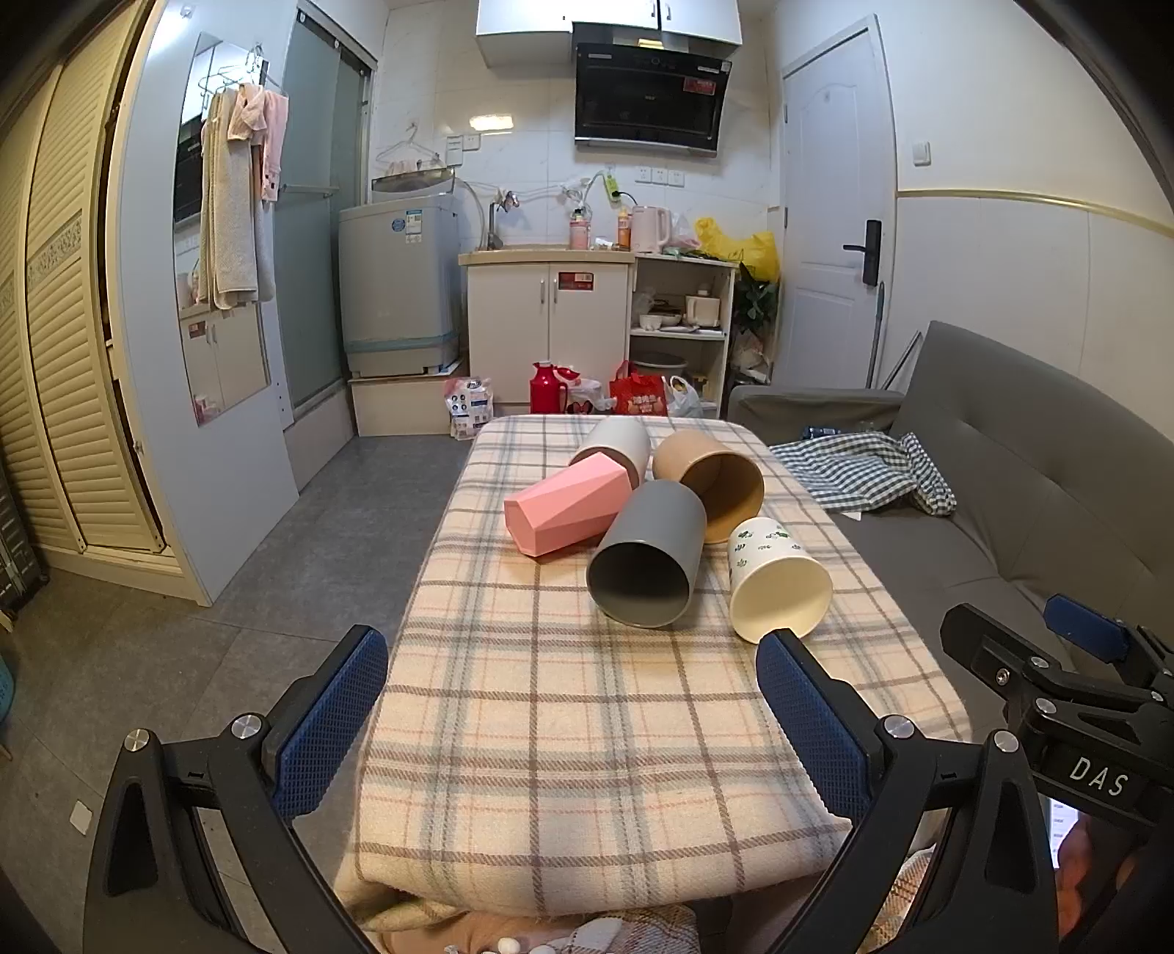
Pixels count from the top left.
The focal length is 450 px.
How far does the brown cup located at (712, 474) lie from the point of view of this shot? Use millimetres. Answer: 441 mm
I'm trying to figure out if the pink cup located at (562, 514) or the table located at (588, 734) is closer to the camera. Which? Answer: the table
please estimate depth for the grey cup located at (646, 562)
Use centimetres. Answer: 34.1 cm
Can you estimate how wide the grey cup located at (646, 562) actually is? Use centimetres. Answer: 6.7 cm
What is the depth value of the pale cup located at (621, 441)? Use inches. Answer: 16.3 in
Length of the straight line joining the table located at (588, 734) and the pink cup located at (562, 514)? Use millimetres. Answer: 169 mm
